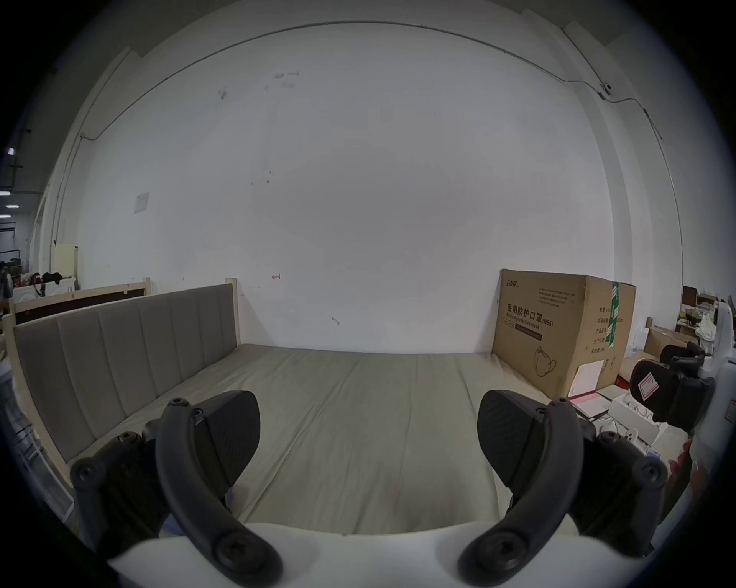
Which of pixel (545, 355) and pixel (334, 271) is at the greater distance from the camera? Answer: Pixel (334, 271), it's more distant.
Which object has the greater depth, pixel (234, 385) or pixel (513, 364)? Answer: Pixel (513, 364) is the farther one.
Range to pixel (460, 301)? Answer: About 112.7 centimeters from the camera.
Pixel (481, 253) is how far from the camera? Answer: I'd estimate 109.5 centimeters.
I'd like the distance from the camera to pixel (247, 268). Answer: Maybe 109.7 centimeters.
